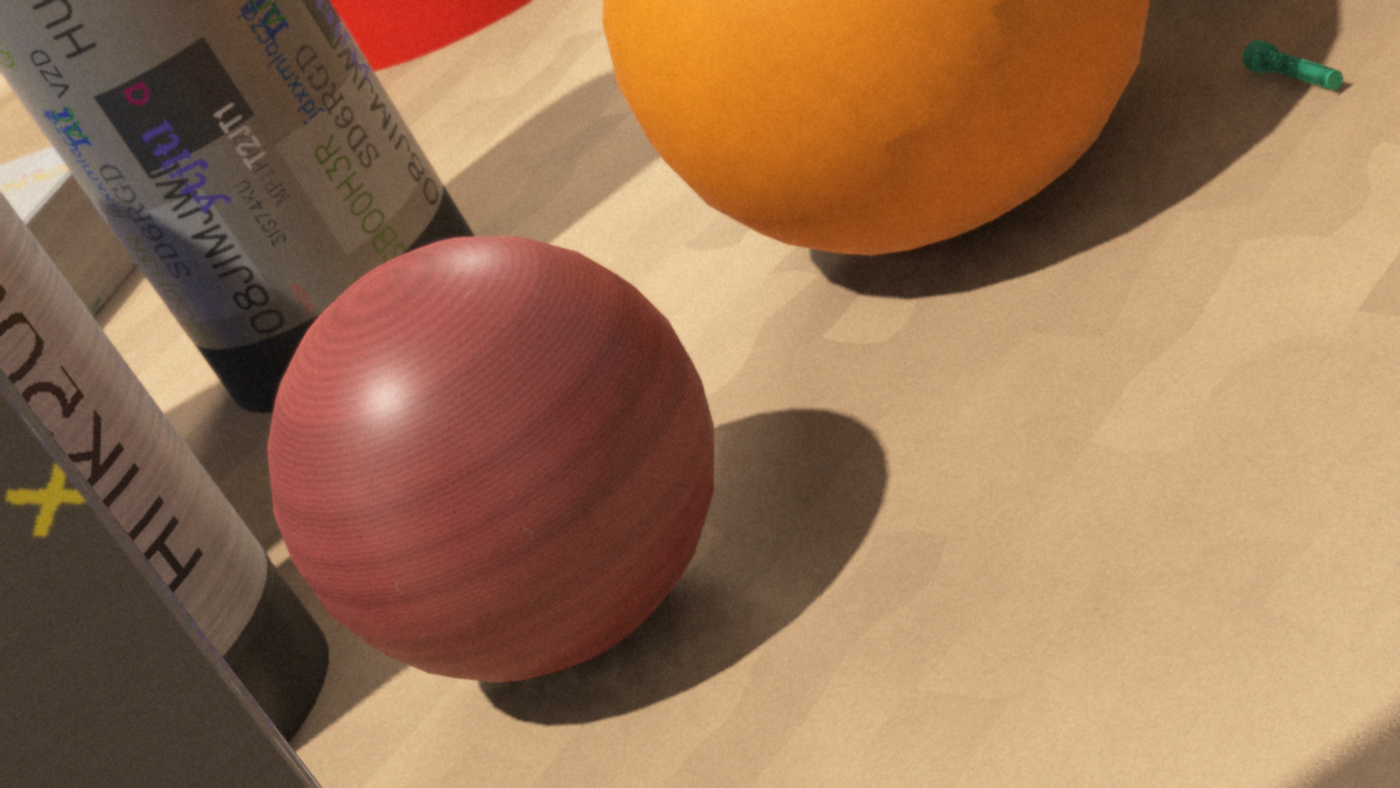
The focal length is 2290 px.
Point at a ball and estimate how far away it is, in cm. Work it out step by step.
Pixel: (491, 458)
Edge pixels: (268, 459), (713, 459)
Apparent size = 713 - 268 = 445 px
True size ~ 5.5 cm
Depth = focal length * true size / apparent size = 2290 * 5.5 / 445 = 28.3 cm
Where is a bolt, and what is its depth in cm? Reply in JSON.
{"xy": [1289, 65], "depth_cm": 33.0}
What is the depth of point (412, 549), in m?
0.27
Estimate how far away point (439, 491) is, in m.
0.26
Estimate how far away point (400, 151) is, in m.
0.40
